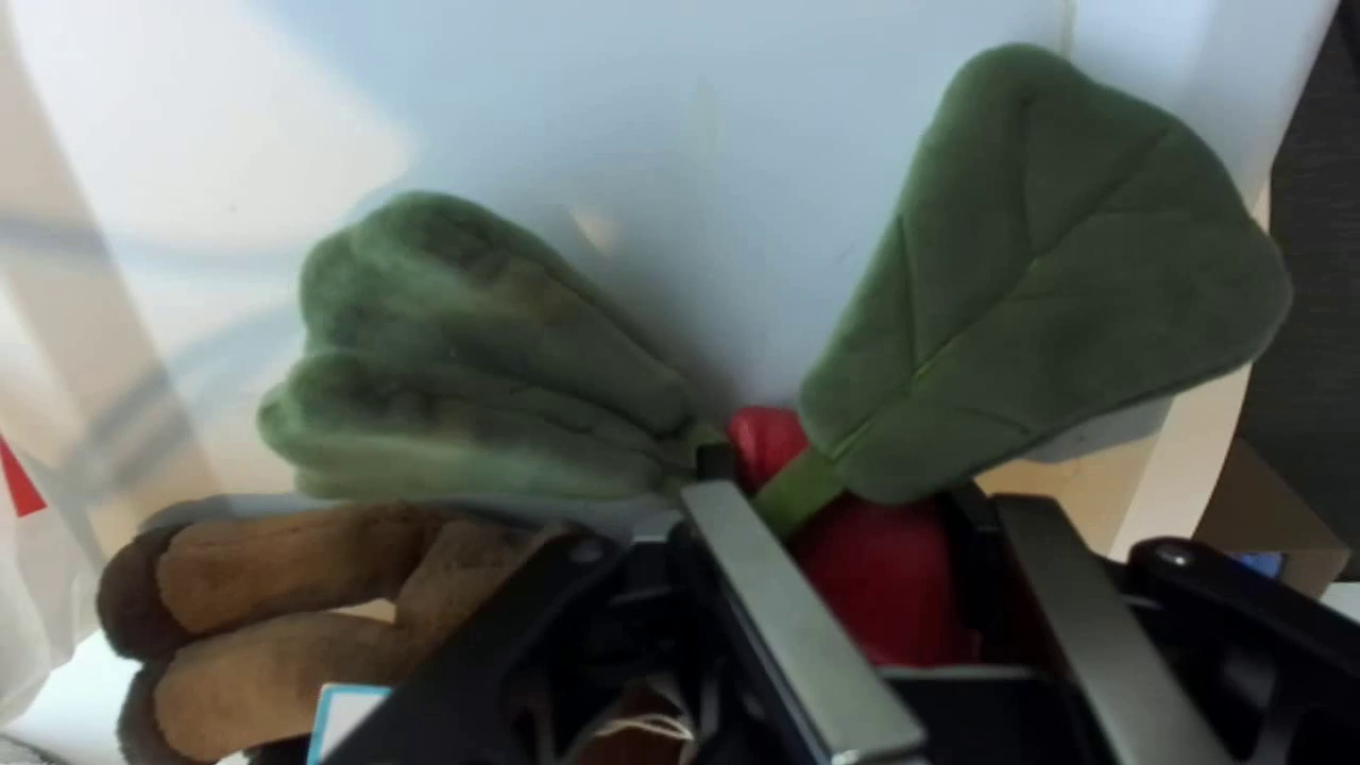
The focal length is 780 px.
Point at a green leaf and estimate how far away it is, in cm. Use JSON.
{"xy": [1074, 288], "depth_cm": 12.2}
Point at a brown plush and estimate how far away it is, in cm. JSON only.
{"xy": [219, 591], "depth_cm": 17.8}
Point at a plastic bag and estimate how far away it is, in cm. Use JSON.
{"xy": [45, 564], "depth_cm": 20.2}
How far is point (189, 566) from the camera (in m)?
0.18
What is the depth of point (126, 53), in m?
0.14
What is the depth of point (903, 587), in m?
0.13
